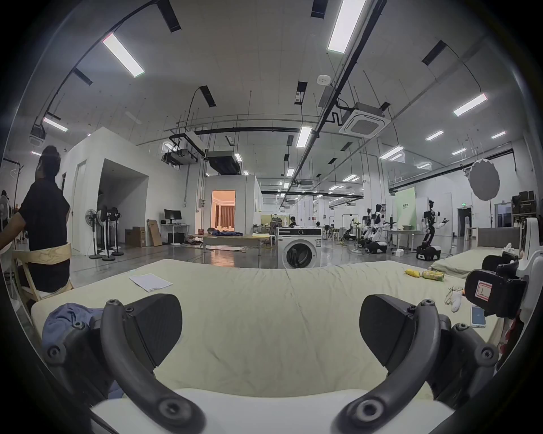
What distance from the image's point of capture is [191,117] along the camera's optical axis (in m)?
5.483

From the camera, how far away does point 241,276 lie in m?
0.909

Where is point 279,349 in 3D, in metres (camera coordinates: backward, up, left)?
(-0.325, -0.345, -0.019)

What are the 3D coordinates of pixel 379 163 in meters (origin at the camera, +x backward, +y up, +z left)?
(-6.445, 2.666, -5.253)

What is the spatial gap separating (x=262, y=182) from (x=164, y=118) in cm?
608.9

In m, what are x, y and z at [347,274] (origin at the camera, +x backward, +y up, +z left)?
(-0.924, -0.372, -0.491)

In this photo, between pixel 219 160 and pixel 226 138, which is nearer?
pixel 219 160

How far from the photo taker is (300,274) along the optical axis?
99.8 centimetres

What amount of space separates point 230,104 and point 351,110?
443.6cm

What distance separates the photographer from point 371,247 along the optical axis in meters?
4.277

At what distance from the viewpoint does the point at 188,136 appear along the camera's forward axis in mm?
4019

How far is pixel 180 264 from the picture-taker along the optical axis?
1.019 meters

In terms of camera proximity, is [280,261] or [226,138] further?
[226,138]

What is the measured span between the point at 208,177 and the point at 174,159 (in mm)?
1880

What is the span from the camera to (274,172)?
909.9cm

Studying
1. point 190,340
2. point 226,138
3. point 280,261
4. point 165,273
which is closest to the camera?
point 190,340

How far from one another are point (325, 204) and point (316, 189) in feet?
3.598

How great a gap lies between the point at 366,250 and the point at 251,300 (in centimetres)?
541.3

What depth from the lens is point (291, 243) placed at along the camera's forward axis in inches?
82.05

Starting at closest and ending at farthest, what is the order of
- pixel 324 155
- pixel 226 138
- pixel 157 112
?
1. pixel 157 112
2. pixel 226 138
3. pixel 324 155

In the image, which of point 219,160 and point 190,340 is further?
point 219,160

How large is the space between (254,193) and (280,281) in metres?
6.532

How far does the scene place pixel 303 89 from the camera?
4184 millimetres
